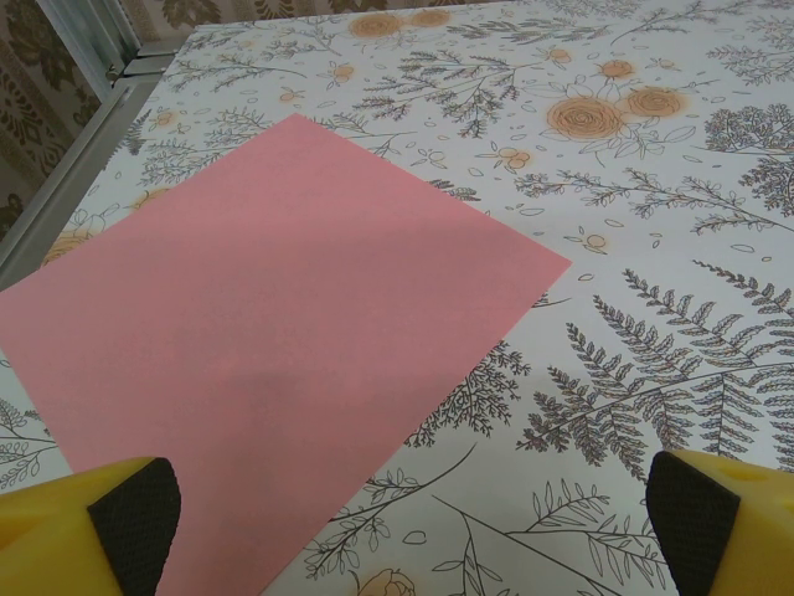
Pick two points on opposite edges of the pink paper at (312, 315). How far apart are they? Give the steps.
True size ~ 18.5 cm
Opposite edges: (95, 466), (469, 207)
Size in pixels = sqrt((469 - 95)**2 + (466 - 207)**2) = 455 px
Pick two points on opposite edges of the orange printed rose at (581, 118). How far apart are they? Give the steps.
True size ~ 3.9 cm
Opposite edges: (547, 118), (620, 118)
Size in pixels = 620 - 547 = 73 px
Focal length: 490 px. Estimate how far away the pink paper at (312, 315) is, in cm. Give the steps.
Depth = focal length * true size / size in pixels = 490 * 18.5 / 455 = 19.9 cm
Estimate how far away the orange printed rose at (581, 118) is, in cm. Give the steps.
Depth = focal length * true size / size in pixels = 490 * 3.9 / 73 = 26.2 cm
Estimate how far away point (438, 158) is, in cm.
25.6
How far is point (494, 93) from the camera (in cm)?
28.8
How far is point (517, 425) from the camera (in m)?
0.165
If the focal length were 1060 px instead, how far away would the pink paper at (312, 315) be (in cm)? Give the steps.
Depth = focal length * true size / size in pixels = 1060 * 18.5 / 455 = 43.1 cm
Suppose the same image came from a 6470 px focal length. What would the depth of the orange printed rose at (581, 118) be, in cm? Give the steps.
Depth = focal length * true size / size in pixels = 6470 * 3.9 / 73 = 345.7 cm
